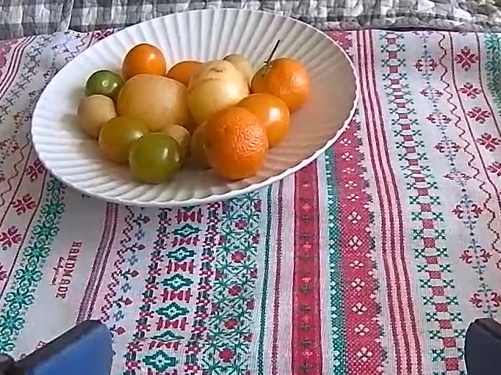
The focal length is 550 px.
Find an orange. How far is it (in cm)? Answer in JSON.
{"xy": [233, 137], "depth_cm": 28.0}
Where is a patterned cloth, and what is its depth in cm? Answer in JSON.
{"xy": [290, 326], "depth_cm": 26.0}
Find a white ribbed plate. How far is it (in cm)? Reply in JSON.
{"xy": [192, 34], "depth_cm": 40.5}
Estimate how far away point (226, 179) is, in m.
0.294
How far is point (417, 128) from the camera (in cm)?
35.9
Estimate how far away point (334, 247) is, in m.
0.295
